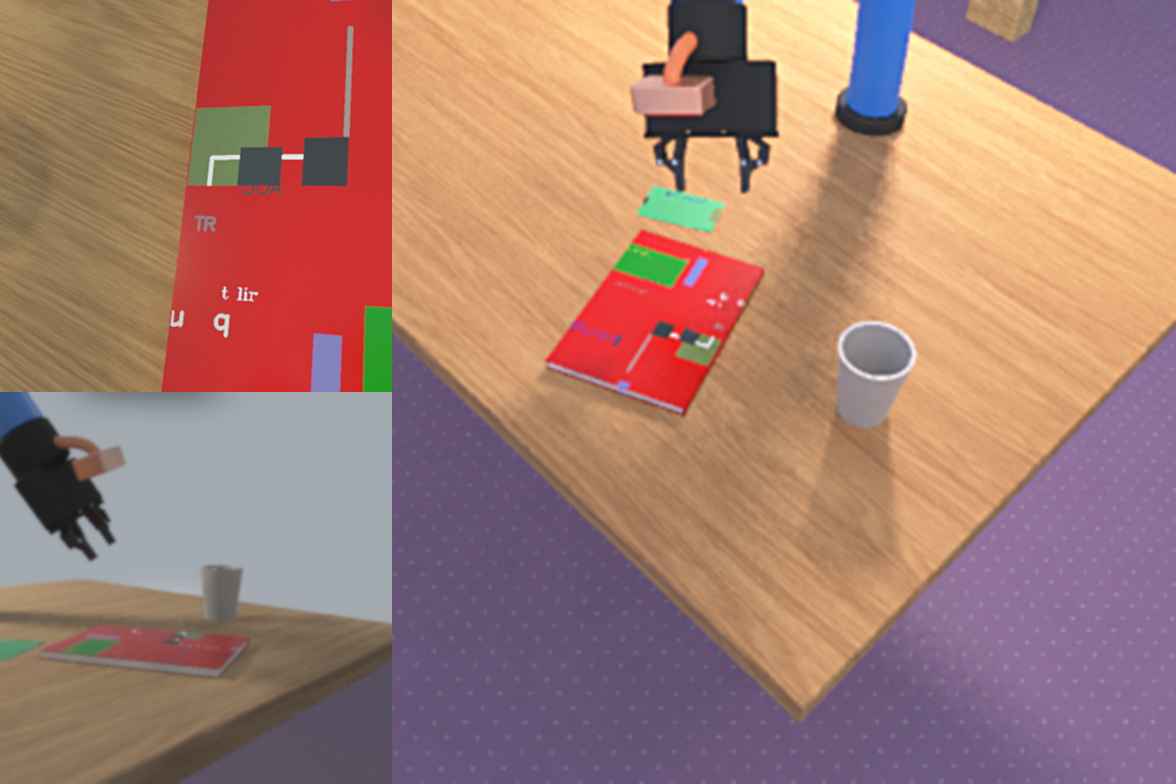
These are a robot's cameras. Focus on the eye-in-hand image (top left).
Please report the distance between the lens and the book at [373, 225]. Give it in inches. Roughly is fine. approximately 7 in
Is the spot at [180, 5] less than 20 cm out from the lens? no
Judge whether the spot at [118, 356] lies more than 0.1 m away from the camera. yes
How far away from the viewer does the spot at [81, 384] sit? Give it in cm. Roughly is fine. approximately 22 cm
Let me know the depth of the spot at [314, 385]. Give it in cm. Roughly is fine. approximately 18 cm
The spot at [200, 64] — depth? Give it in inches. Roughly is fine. approximately 10 in
